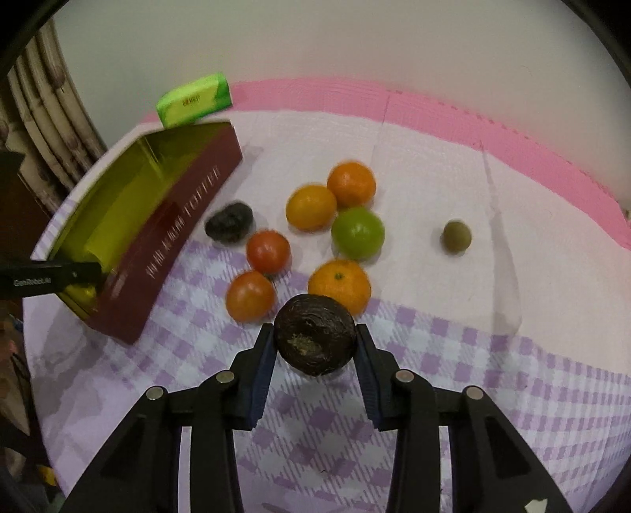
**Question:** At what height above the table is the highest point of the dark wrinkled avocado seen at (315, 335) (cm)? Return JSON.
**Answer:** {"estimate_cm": 4.9}

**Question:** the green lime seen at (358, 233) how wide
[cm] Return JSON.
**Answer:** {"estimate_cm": 3.5}

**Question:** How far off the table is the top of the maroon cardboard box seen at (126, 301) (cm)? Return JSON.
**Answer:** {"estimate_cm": 4.5}

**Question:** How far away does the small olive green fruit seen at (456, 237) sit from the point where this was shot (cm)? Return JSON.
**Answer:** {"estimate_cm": 15.7}

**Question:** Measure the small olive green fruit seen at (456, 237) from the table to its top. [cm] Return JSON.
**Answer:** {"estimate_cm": 2.0}

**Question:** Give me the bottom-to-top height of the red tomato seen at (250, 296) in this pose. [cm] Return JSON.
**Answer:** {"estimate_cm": 2.7}

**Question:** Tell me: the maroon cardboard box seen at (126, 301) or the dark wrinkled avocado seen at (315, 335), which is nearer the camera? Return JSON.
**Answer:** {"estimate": "dark wrinkled avocado"}

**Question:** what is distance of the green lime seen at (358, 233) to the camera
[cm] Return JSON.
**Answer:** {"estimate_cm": 15.0}

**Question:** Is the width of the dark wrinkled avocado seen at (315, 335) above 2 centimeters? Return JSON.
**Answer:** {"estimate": true}

